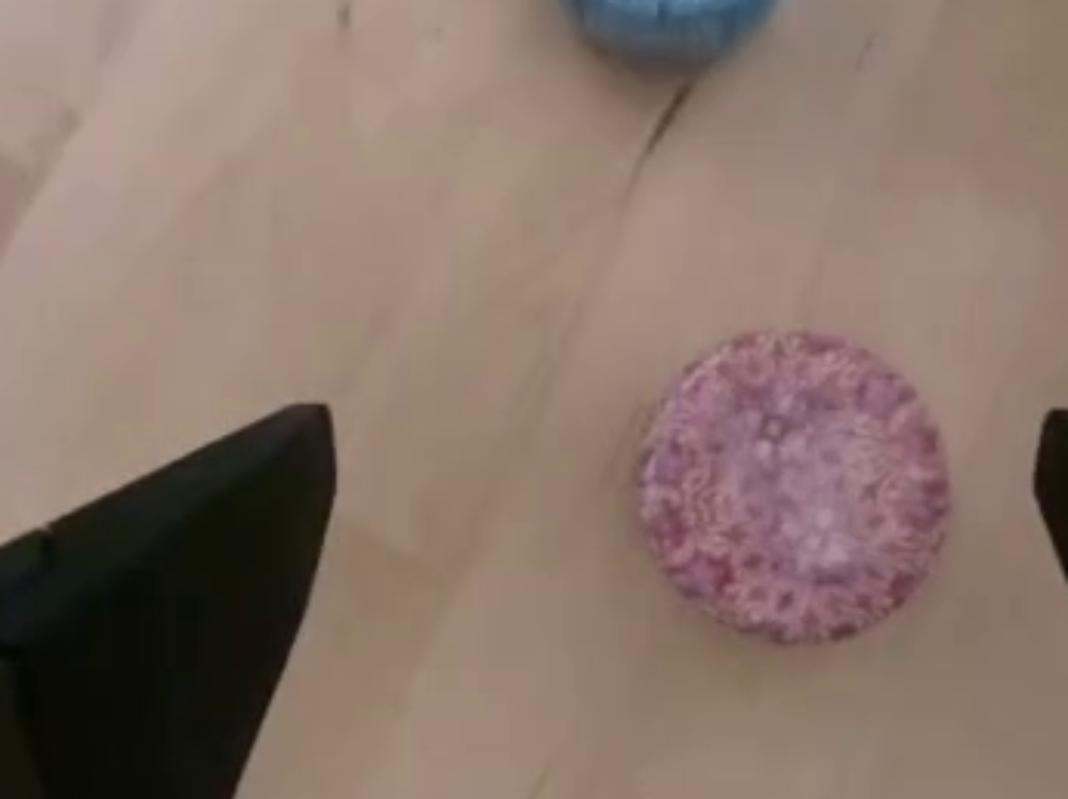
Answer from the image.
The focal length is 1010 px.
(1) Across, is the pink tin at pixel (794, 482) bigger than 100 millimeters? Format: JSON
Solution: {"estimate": false}
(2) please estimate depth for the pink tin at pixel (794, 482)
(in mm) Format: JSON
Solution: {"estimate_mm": 198}
